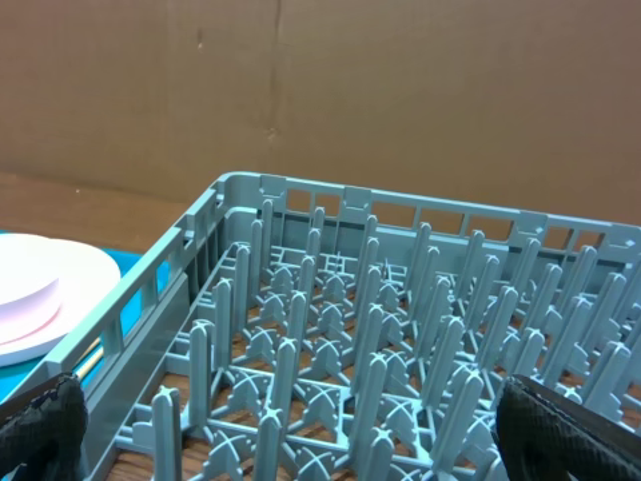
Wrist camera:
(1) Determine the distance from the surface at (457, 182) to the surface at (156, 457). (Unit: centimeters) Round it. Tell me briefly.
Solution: roughly 48 cm
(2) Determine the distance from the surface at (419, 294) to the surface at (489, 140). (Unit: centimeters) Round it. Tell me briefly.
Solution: roughly 24 cm
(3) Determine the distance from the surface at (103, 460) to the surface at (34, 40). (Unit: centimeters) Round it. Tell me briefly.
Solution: roughly 59 cm
